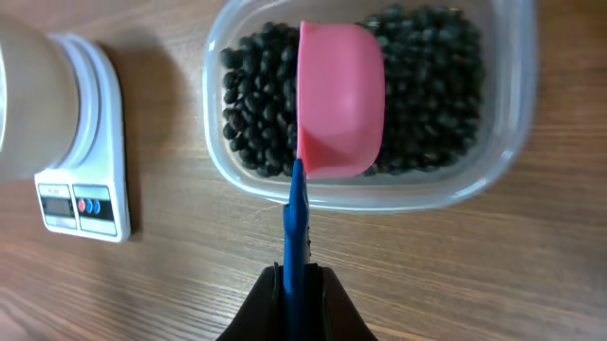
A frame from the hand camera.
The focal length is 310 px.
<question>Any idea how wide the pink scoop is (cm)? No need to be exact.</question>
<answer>4 cm</answer>
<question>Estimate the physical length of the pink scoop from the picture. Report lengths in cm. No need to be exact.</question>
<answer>7 cm</answer>
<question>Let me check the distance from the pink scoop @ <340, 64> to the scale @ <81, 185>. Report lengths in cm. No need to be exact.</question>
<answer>33 cm</answer>
